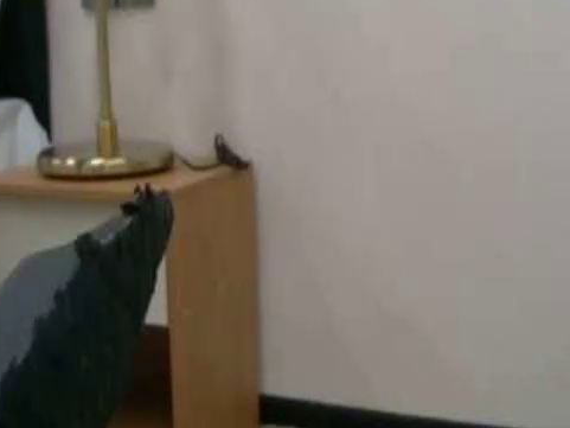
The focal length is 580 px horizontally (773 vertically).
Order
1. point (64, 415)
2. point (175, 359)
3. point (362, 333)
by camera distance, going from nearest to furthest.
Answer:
point (64, 415), point (175, 359), point (362, 333)

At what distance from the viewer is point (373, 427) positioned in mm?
1188

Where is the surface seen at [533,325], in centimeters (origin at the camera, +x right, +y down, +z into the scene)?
(47.3, 16.0, 105.0)

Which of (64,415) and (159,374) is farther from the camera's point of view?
(159,374)

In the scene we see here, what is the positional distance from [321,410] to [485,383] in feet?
1.129

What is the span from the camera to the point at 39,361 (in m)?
0.087

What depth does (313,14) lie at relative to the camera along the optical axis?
3.773ft

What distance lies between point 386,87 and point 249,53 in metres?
0.294

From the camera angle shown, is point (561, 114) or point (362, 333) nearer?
point (561, 114)

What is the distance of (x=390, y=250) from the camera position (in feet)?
3.742

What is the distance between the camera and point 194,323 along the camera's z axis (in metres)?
1.007

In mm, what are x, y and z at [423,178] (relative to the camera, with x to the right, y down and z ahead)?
(270, -52, 1101)

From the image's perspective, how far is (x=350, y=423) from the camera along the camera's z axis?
1.206 metres

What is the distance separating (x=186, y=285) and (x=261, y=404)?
0.382 metres

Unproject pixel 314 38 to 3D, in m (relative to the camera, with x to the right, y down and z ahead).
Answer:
(0.062, -0.262, 1.155)

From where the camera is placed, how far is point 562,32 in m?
0.979

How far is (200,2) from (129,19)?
0.174 metres

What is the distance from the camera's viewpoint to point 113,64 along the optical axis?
1.332 m

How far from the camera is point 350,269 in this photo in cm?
117.5

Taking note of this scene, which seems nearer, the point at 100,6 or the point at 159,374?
the point at 100,6

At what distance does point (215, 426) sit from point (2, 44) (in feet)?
2.493

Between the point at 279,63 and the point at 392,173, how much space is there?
0.287 m

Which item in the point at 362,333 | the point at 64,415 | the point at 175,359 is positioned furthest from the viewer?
the point at 362,333
